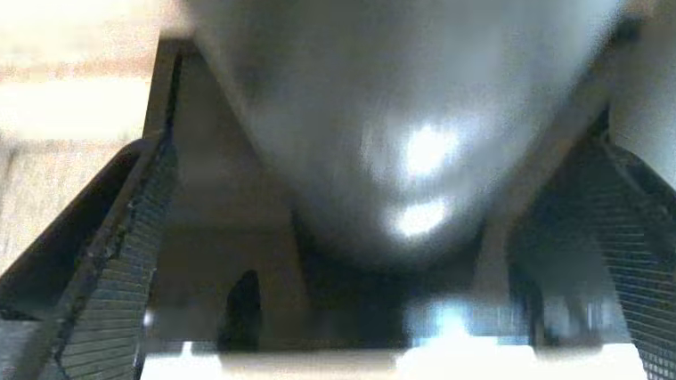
Operator: is the point at [203, 331] more distant from the lens than the point at [23, 186]
Answer yes or no.
Robot: no
Operator: Which is at less depth: the point at [290, 306] or the point at [77, 111]?
Robot: Measured from the camera, the closer of the point at [290, 306] and the point at [77, 111] is the point at [290, 306].
Operator: How distant is the point at [290, 306] from the point at [23, 186]?
Robot: The estimated distance from the point at [290, 306] to the point at [23, 186] is 150 millimetres.
Operator: Does the gap between the lens and the point at [42, 27] exceed 100 millimetres? Answer yes or no.
Robot: yes
Operator: The point at [238, 281] and the point at [77, 111]: distance?
Robot: The distance separating the point at [238, 281] and the point at [77, 111] is roughly 118 millimetres.
